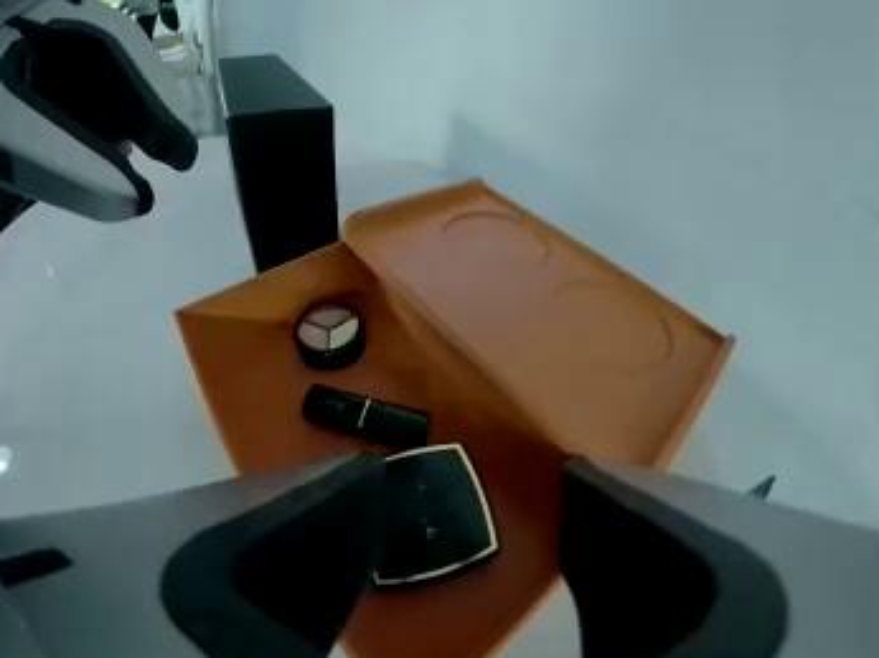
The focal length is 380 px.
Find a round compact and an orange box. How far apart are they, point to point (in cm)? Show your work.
Round compact: at (328, 339), depth ≈ 24.7 cm
Orange box: at (537, 356), depth ≈ 20.3 cm
Difference in the image plane ≈ 13.1 cm
Depth difference = 24.7 − 20.3 = 4.4 cm
Straight-line distance = √(difference in the image plane² + depth difference²) = √(13.1² + 4.4²) = 13.8 cm
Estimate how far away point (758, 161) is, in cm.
24.5
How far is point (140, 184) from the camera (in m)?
0.119
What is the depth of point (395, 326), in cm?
27.7
